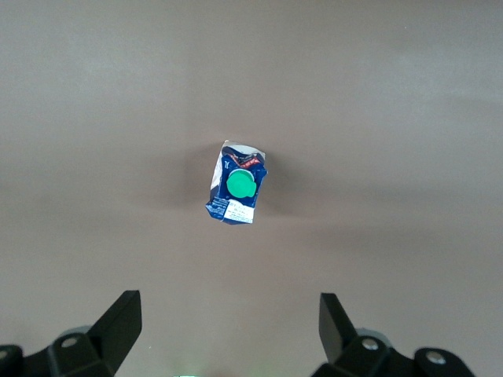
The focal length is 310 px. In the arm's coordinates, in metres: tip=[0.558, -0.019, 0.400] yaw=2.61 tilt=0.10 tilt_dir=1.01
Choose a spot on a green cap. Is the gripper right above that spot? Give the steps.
Green cap: at (241, 186)
Where the gripper would land: (243, 201)
Gap right in the picture ≈ -0.001 m
Gap up in the picture ≈ 0.021 m
Picture right, in the arm's axes = (cos(yaw), sin(yaw)) = (cos(2.61), sin(2.61)) = (-0.862, 0.507)
Picture up, in the arm's axes = (-sin(yaw), cos(yaw)) = (-0.507, -0.862)
Move = gap right · picture right + gap up · picture up = -0.001 · (-0.862, 0.507) + 0.021 · (-0.507, -0.862) = (-0.010, -0.019) m
Goal = tip + move = (0.558, -0.019) + (-0.010, -0.019) = (0.548, -0.038) m
Length of the move = √((-0.010)² + (-0.019)²) = 0.021 m
Lined up (within 0.02 m)? 0.021 ≥ 0.02, so no
